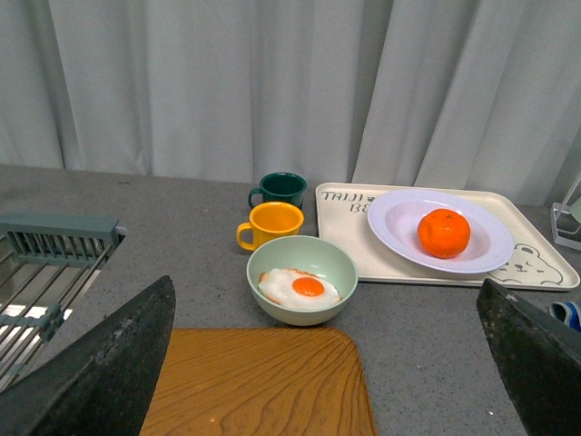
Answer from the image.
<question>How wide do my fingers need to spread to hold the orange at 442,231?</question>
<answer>Probably around 72 mm.</answer>
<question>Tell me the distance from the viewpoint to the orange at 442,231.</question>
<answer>About 526 mm from the camera.</answer>
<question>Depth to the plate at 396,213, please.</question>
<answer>Estimated at 638 mm.</answer>
